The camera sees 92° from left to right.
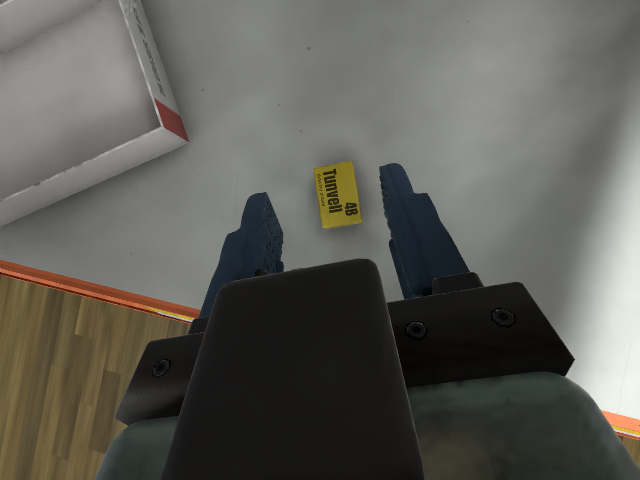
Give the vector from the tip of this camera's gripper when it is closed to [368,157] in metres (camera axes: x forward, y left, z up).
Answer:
(0.026, -0.025, 0.030)

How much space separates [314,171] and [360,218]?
37 mm

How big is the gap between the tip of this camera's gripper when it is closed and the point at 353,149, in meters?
0.047

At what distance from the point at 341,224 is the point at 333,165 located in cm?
3.4

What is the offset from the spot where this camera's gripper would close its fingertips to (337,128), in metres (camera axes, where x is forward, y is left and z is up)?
(0.029, -0.007, 0.048)

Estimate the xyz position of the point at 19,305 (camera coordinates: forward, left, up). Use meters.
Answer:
(1.305, 1.271, -0.277)

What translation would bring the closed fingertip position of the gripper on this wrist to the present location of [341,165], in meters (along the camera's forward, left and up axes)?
(0.016, -0.008, 0.023)

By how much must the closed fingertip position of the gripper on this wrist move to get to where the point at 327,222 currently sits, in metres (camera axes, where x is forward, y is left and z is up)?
(0.017, 0.000, -0.009)

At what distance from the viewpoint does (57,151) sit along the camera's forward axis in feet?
0.695

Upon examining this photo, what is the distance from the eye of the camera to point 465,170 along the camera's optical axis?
0.175m

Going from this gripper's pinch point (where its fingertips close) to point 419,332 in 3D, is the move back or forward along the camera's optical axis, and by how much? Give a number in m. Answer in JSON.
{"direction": "back", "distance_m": 0.091}

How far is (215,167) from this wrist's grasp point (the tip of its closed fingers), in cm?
8.5

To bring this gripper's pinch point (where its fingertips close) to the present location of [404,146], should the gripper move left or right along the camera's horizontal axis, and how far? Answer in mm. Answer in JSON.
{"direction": "right", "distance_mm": 46}

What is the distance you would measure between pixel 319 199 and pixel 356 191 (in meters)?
0.021

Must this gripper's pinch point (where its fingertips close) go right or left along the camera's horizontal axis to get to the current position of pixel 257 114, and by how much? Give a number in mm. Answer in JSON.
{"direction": "left", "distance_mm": 43}

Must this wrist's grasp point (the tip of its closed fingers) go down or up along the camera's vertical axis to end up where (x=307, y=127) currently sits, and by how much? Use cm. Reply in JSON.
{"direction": "up", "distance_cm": 5.0}

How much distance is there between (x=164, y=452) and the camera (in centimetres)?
5.9

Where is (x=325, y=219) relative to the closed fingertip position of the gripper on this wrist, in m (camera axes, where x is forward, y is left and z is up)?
(0.017, 0.001, -0.008)

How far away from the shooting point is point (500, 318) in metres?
0.064

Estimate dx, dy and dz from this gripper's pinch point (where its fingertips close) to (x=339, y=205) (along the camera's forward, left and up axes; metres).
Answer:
(0.016, -0.007, 0.000)
